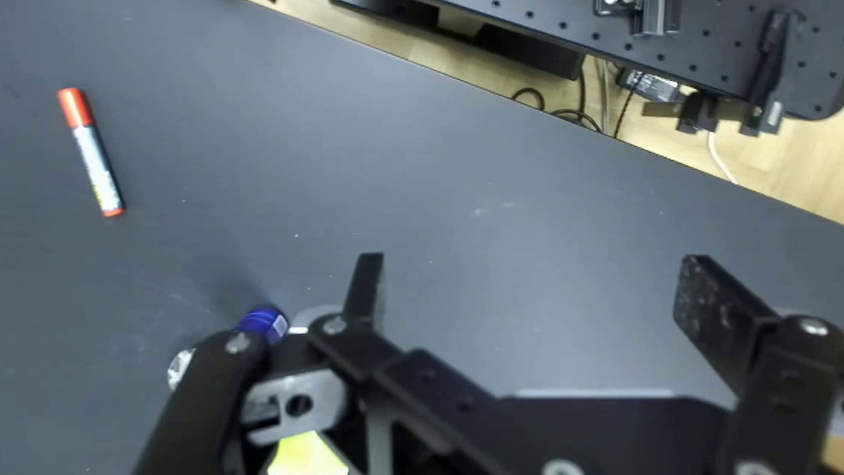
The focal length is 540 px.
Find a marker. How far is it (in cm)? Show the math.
Location: (72, 99)
Endpoints: (68, 88), (114, 215)
Span in pixels = √((114 - 68)² + (215 - 88)²) = 135 px
Real span ≈ 13.0 cm
Distance from the camera = focal length × real span / span in pixels = 540 × 13.0 / 135 = 52.0 cm
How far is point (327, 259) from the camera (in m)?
0.584
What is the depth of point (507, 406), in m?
0.086
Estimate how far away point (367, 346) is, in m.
0.108
